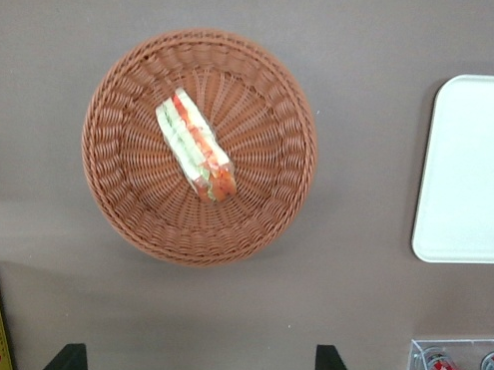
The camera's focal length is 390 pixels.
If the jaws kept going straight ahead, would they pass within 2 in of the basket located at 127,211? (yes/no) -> No
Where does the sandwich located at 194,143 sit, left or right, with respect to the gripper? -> Left
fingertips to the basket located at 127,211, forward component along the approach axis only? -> ~36.5 cm
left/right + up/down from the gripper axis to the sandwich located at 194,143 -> Left: 3.0 cm / up: 9.9 cm
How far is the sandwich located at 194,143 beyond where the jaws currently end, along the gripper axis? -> ~29.5 cm
